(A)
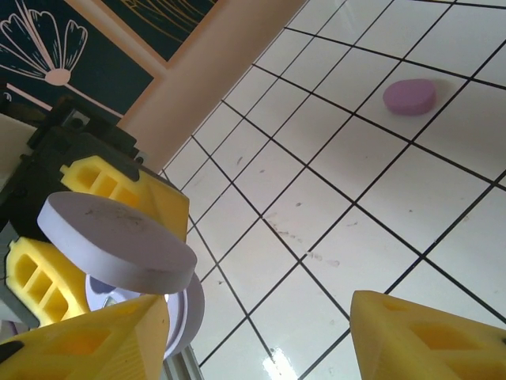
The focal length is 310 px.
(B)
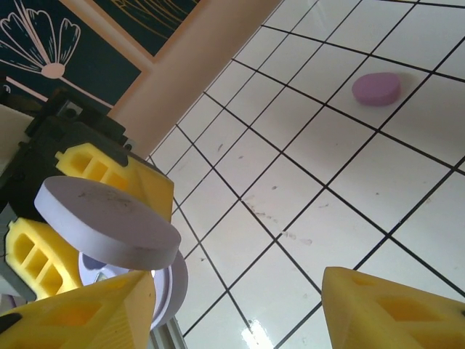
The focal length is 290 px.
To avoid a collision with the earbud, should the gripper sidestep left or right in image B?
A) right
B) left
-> B
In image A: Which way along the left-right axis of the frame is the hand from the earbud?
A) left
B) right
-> A
